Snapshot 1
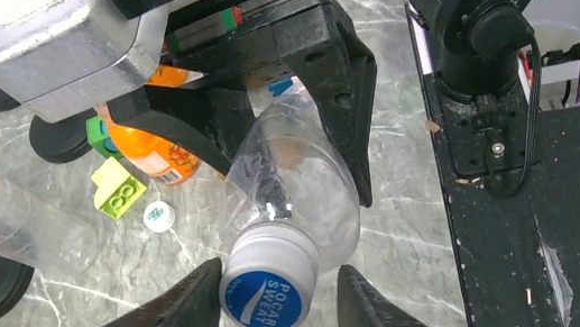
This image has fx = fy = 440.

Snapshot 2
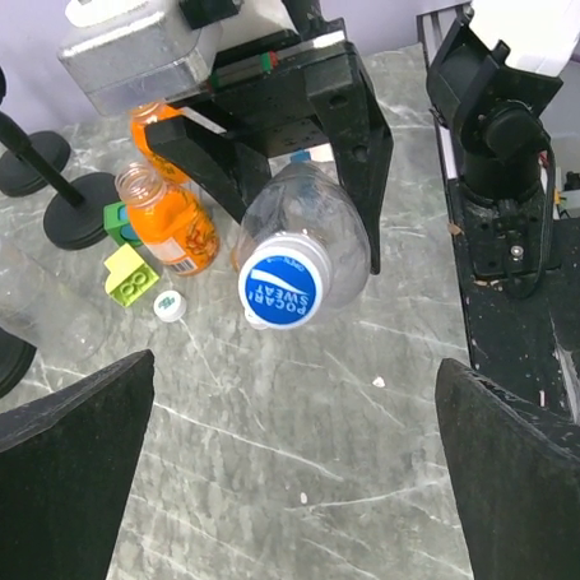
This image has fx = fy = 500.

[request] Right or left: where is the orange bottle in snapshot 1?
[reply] left
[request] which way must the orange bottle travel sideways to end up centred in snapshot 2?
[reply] right
